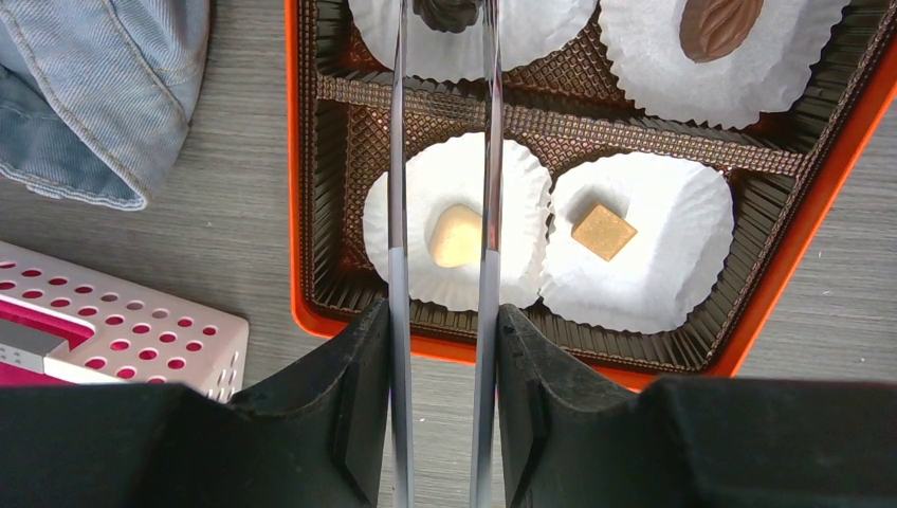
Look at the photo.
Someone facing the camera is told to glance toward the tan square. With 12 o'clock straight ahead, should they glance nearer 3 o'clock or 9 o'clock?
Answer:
9 o'clock
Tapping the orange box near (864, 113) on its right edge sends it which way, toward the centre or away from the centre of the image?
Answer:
toward the centre
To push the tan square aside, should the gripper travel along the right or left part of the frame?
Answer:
right
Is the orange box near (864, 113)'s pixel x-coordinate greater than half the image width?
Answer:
yes
